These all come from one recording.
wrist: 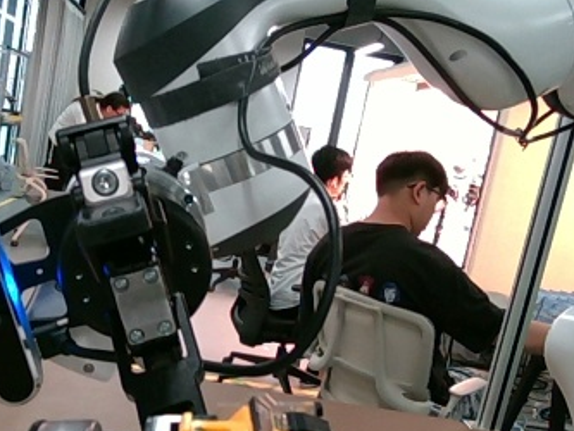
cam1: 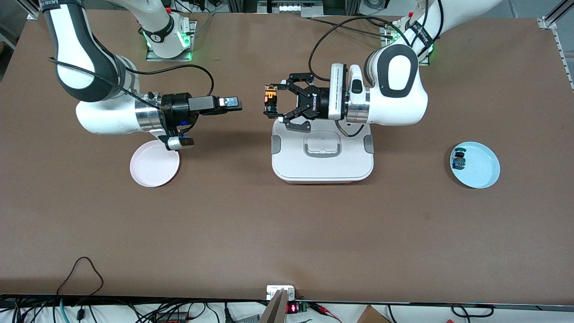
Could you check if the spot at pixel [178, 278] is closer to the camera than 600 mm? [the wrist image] yes
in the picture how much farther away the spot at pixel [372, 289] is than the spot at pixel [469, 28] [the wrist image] 1649 mm
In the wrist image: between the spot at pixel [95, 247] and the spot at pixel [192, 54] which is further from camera the spot at pixel [192, 54]
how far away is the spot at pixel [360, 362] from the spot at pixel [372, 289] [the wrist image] 236 mm
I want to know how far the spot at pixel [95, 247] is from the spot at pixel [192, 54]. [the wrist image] 151 mm
